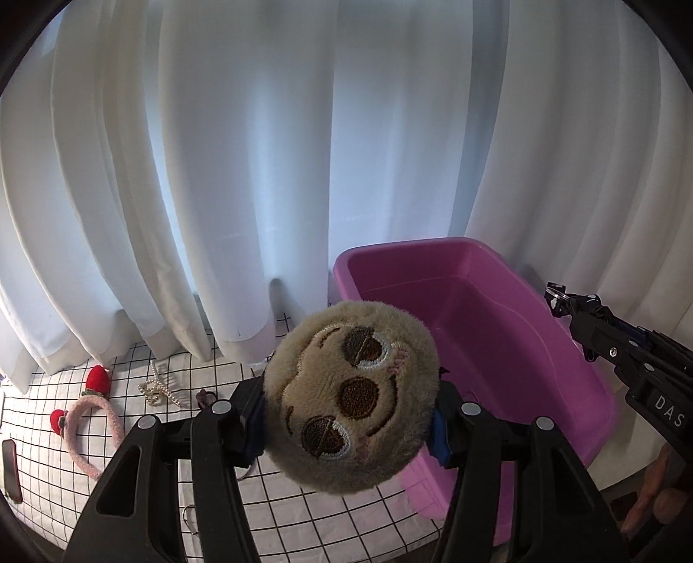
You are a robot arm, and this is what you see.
[request] Is the spot at pixel (355, 228) nearer the camera than the spot at pixel (230, 203), or is it the reverse?
[reply] the spot at pixel (230, 203)
[request] Is the spot at pixel (481, 119) nearer the camera than the spot at pixel (252, 498), or is it the reverse?
[reply] the spot at pixel (252, 498)
[request] Is the spot at pixel (526, 405) nearer the camera than the spot at pixel (312, 373), or is it the reverse?
[reply] the spot at pixel (312, 373)
[request] How far into the scene is the spot at pixel (515, 171), counting from the camera?
[reply] approx. 29.6 cm
[request] Can you measure the spot at pixel (515, 171) to the spot at pixel (312, 373)?
[reply] approx. 38.2 cm
